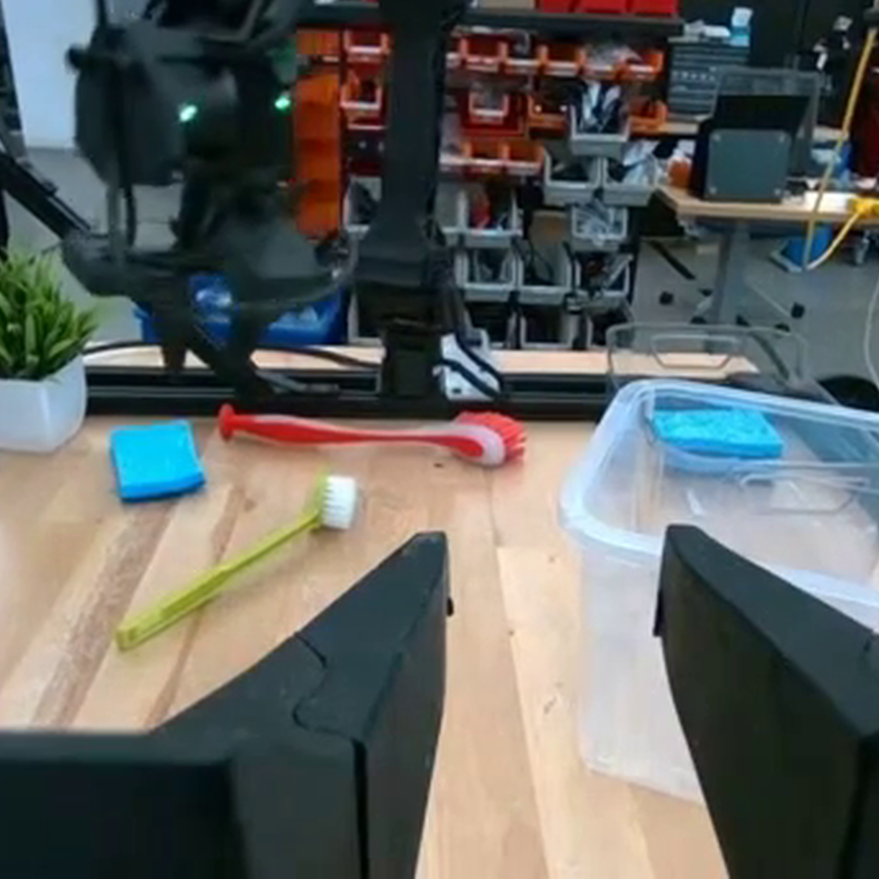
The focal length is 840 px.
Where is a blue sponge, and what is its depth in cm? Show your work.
Position in the image: (155, 454)
Edges: (115, 467), (197, 455)
Span in the image = √((197 − 115)² + (467 − 455)²) = 83 px
Actual span ≈ 6.1 cm
Depth = focal length × actual span / span in the image = 840 × 6.1 / 83 = 61.7 cm
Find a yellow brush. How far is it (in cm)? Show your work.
Position in the image: (333, 509)
Edges: (133, 649), (356, 487)
Span in the image = √((356 − 133)² + (649 − 487)²) = 276 px
Actual span ≈ 18.3 cm
Depth = focal length × actual span / span in the image = 840 × 18.3 / 276 = 55.7 cm
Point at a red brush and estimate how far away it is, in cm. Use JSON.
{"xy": [480, 436], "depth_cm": 68.8}
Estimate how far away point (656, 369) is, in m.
0.86
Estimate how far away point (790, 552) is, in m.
0.52
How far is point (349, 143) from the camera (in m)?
2.49
